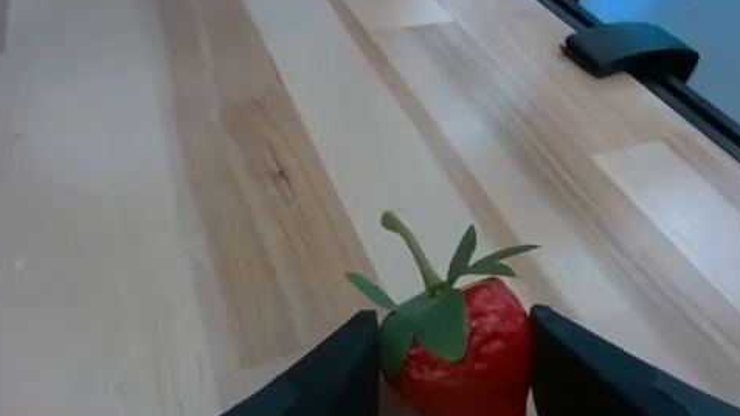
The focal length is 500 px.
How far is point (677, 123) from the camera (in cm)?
19.3
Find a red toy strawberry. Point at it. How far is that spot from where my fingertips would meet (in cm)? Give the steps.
Where the fingertips would meet: pixel (452, 332), depth ≈ 11.0 cm
Red toy strawberry: pixel (453, 332), depth ≈ 9.0 cm
Forward = object depth - fingertip depth = 9.0 - 11.0 = -2.0 cm
Right of the fingertips ≈ -0.1 cm
Down from the fingertips ≈ -0.3 cm
Straight-line distance = √(forward² + right² + down²) = √((-2.0)² + (-0.1)² + (-0.3)²) = 2.0 cm
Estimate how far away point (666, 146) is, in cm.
18.2
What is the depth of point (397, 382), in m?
0.096
